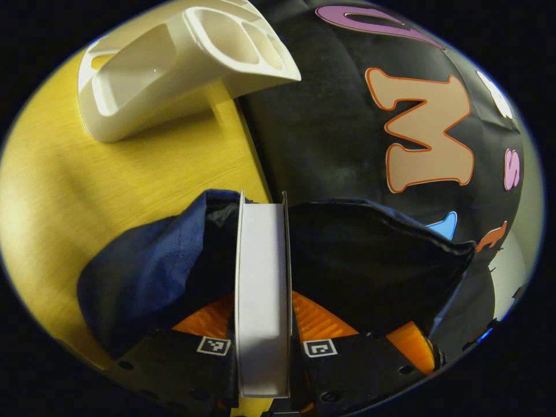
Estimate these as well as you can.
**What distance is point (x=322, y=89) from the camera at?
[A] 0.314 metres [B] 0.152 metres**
A

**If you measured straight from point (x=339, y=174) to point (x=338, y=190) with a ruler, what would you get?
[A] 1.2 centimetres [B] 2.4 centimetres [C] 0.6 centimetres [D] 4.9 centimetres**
D

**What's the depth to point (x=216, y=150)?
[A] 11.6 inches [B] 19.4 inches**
A

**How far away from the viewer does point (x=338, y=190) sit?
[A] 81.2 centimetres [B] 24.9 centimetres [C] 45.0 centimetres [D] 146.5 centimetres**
C

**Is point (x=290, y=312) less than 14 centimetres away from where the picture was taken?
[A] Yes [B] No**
A

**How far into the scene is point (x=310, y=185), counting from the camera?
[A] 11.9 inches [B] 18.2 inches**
B

